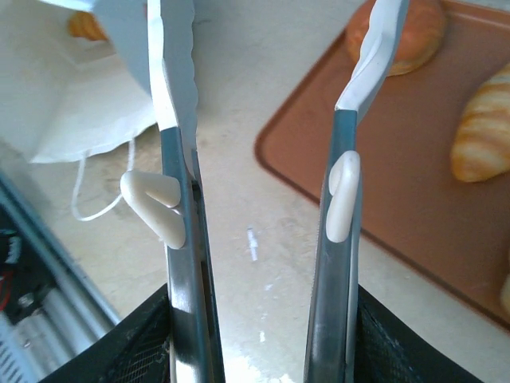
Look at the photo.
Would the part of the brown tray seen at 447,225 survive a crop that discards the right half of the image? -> no
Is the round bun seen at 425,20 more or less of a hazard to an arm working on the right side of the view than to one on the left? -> more
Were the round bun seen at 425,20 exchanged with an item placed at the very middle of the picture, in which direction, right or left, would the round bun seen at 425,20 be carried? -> left
